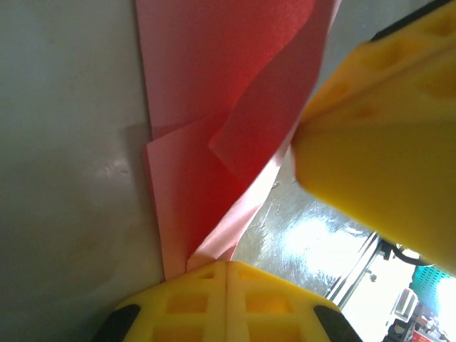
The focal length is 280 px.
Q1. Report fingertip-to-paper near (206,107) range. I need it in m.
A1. Estimated at 0.06 metres.

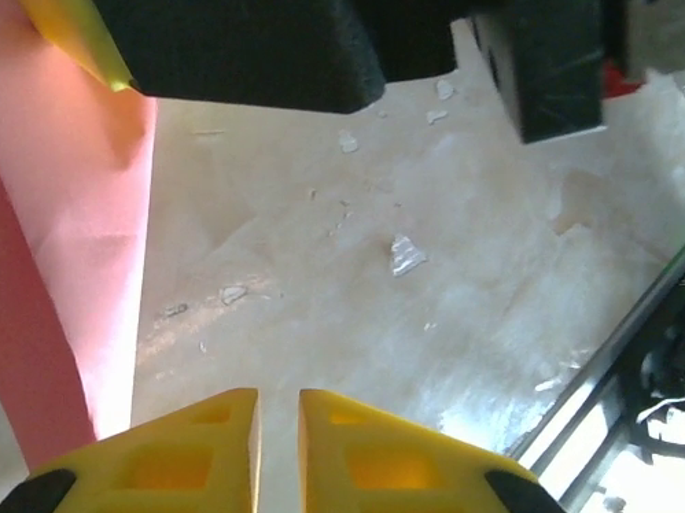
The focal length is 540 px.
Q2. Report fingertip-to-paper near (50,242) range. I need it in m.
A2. Estimated at 0.06 metres.

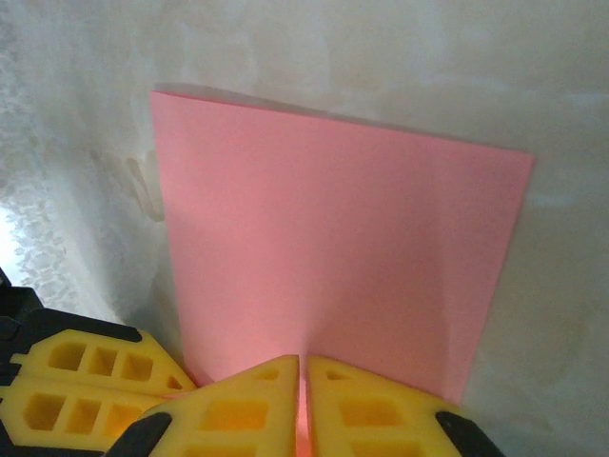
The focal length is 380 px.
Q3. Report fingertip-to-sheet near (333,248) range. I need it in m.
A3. Estimated at 0.04 metres.

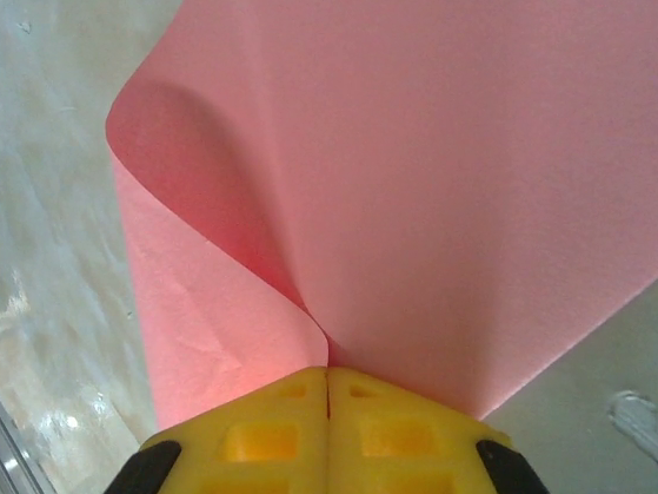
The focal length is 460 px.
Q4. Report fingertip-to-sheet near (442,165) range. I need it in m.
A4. Estimated at 0.05 metres.

